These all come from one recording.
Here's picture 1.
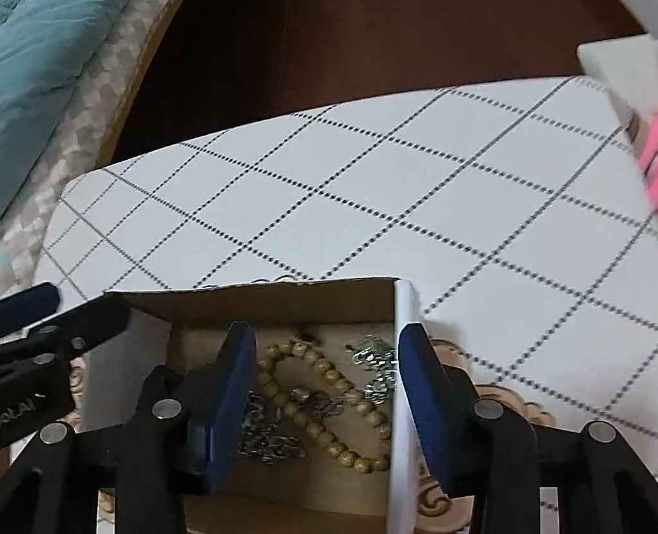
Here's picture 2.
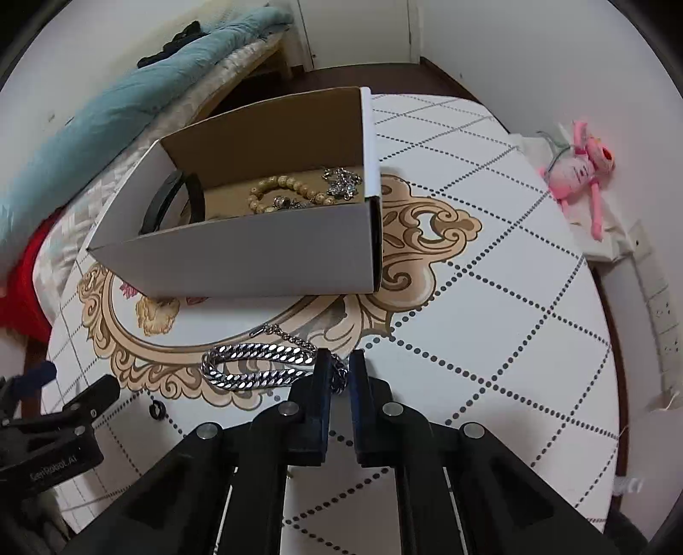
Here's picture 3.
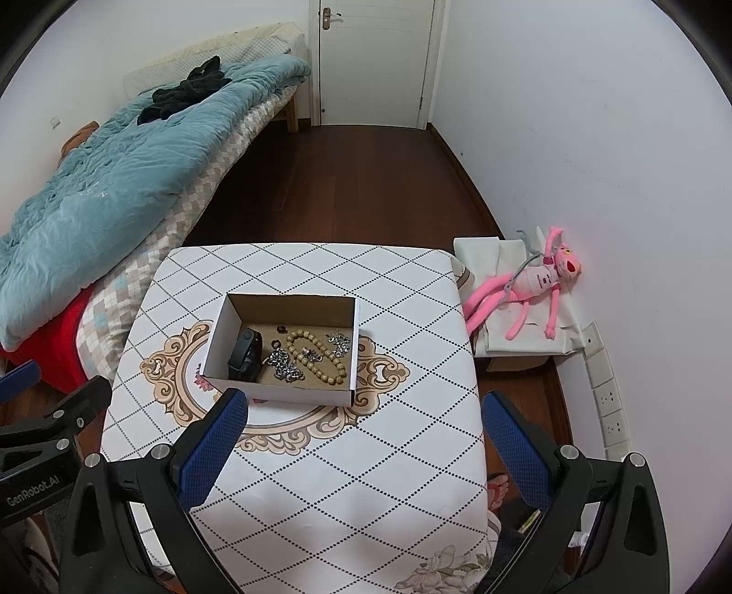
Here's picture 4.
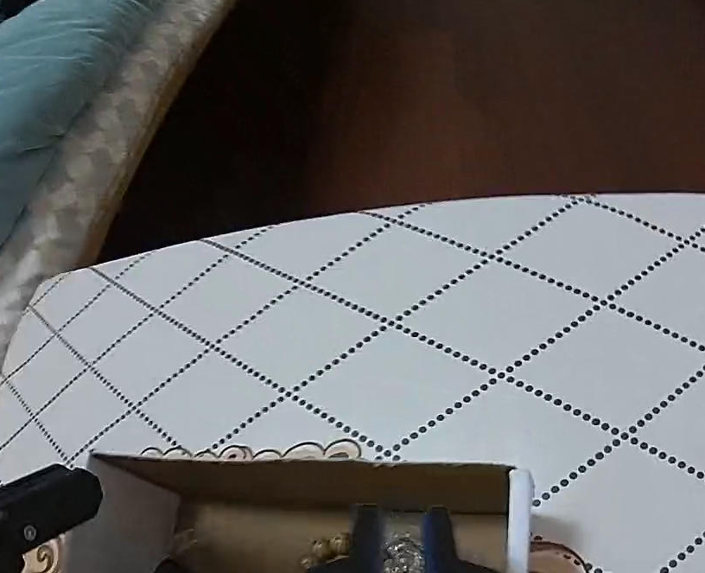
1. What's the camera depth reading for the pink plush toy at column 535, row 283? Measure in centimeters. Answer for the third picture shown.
70.7
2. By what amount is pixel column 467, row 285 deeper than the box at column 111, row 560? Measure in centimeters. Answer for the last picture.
6.9
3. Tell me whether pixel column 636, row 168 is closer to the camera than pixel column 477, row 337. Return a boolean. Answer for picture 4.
false
